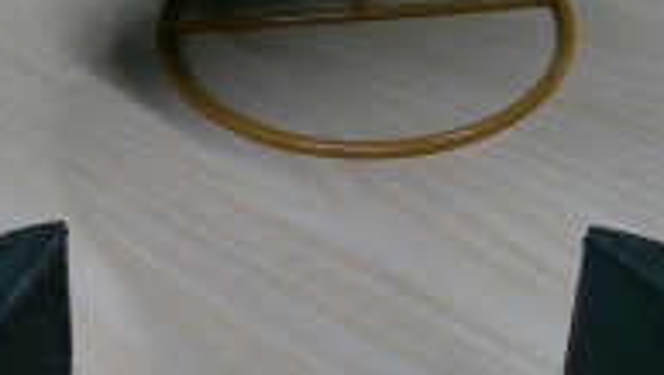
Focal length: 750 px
Q: Can you tell how far the spot at pixel 414,338 is from the camera, in millimeters? Leave out the unit.
A: 202
Q: Between the spot at pixel 414,338 and the spot at pixel 225,283, what's the distance, in millimeters? Leave out the unit.
A: 55
Q: How far back from the lens is the spot at pixel 617,63, in millimeters? Leave out the unit.
A: 285
Q: hey which is further back, the spot at pixel 18,118 or the spot at pixel 225,283
A: spot at pixel 18,118
Q: Work out how far the spot at pixel 373,180 is from the spot at pixel 18,118. (in millimeters) Leave out the unit.
A: 129
